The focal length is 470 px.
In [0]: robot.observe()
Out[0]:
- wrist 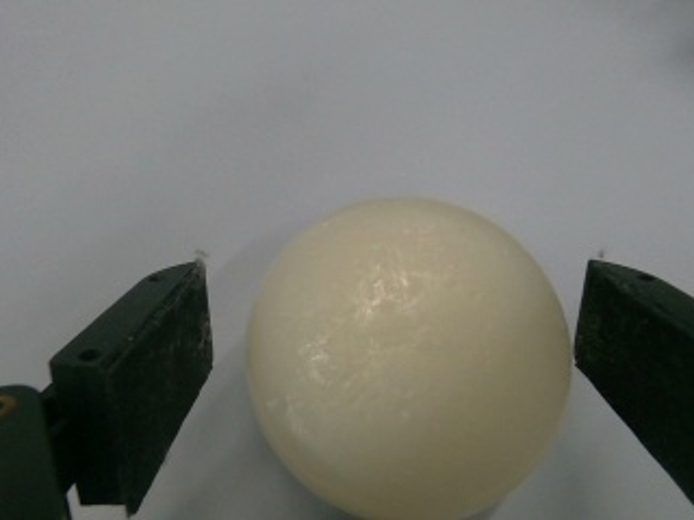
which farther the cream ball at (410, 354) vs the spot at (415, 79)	spot at (415, 79)
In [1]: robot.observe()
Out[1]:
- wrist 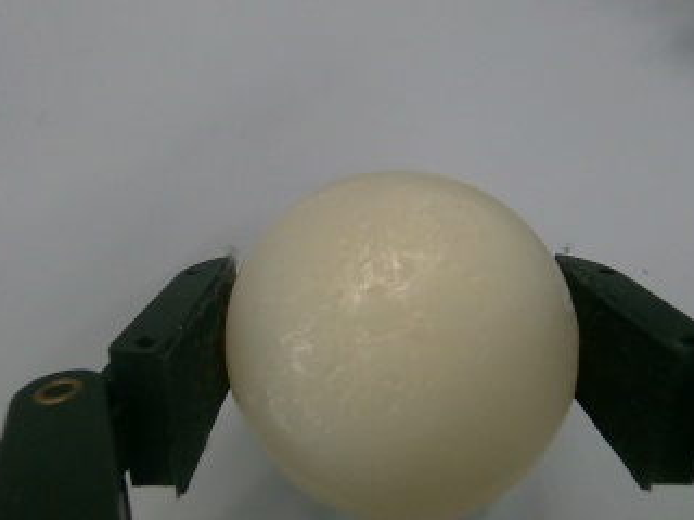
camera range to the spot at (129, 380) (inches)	2.6
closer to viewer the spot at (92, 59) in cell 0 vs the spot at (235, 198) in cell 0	spot at (235, 198) in cell 0
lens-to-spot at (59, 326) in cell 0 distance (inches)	4.9
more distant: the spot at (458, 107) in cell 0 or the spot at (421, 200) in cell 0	spot at (458, 107) in cell 0
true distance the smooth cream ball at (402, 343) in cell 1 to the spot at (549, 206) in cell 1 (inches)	4.5
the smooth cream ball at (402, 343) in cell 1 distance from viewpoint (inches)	2.8
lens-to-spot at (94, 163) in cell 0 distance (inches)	5.8
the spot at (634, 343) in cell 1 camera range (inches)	2.9
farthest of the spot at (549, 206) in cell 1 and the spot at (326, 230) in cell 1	spot at (549, 206) in cell 1
